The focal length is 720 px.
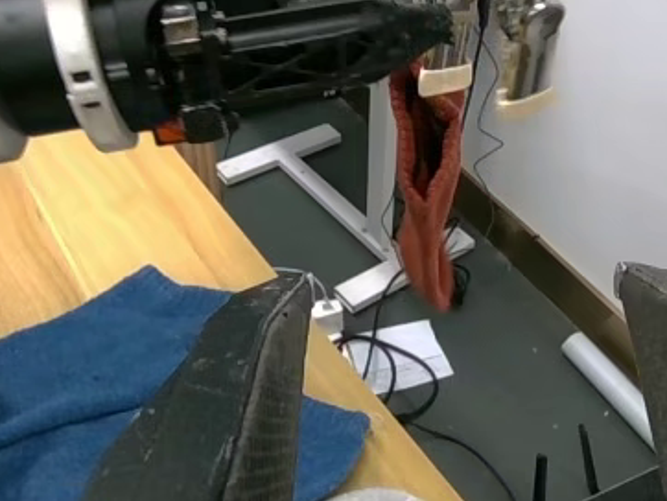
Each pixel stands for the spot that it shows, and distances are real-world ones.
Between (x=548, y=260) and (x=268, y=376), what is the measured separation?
119.1cm

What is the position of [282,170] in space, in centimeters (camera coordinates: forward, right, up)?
(149.6, -10.2, 16.8)

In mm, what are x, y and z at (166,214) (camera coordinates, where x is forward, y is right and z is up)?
(520, -116, 26)

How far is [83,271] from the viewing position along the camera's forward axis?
47.7 cm

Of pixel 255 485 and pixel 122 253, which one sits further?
pixel 122 253

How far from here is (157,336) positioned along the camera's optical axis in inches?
16.63

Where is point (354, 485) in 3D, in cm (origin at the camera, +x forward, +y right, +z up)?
(35.8, 1.1, -11.4)

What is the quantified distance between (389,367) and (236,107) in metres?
0.933

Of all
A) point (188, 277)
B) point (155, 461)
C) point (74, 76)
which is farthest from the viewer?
point (188, 277)

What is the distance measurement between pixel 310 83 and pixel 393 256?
106.7 centimetres

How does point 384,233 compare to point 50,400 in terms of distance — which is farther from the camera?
point 384,233

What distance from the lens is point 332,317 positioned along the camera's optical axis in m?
1.142

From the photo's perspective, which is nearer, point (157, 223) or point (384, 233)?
point (157, 223)

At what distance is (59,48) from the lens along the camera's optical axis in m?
0.206

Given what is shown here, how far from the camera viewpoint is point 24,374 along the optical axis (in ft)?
1.292

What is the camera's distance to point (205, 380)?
0.075m

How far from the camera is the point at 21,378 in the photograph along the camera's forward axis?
15.46 inches

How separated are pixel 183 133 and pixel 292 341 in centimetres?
15.0

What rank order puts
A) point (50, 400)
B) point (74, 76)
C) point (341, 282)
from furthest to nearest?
point (341, 282) > point (50, 400) > point (74, 76)

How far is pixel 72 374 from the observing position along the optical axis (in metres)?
0.396

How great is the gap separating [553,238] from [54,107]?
1.112 meters

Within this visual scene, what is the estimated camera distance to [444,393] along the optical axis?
1095 millimetres

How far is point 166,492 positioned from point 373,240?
123.9cm
